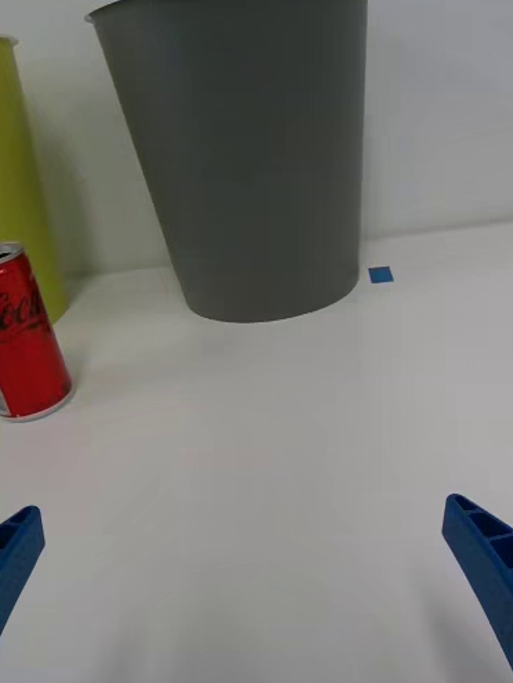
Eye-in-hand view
distance from the gray bin at pixel <271, 151> to the spot at <486, 340>?
Answer: 19.1 cm
what depth is the spot at <33, 90> at
Answer: 52.5 cm
the gray bin at pixel <271, 151> vs the spot at <177, 476>, which is further away
Answer: the gray bin at pixel <271, 151>
What's the depth of the spot at <499, 575> in this frame?
Answer: 11.7 cm
